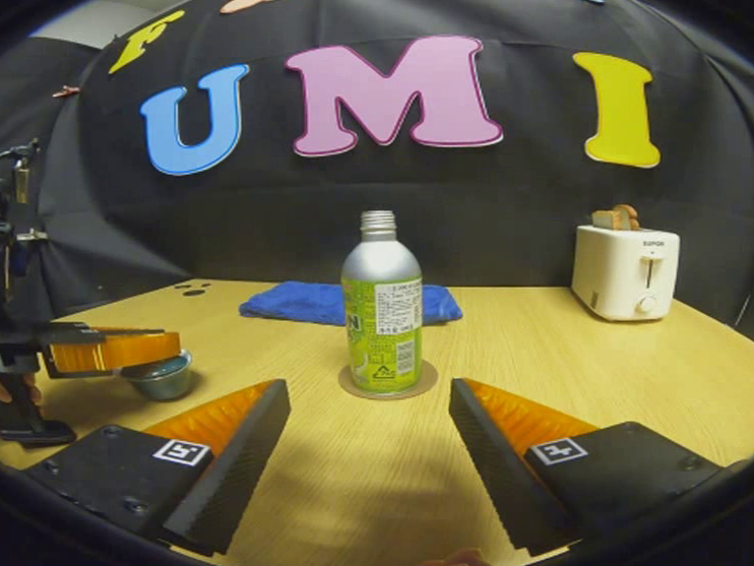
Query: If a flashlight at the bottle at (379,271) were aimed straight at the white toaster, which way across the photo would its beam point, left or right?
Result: right
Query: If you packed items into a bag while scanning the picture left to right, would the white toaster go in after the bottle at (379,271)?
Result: yes
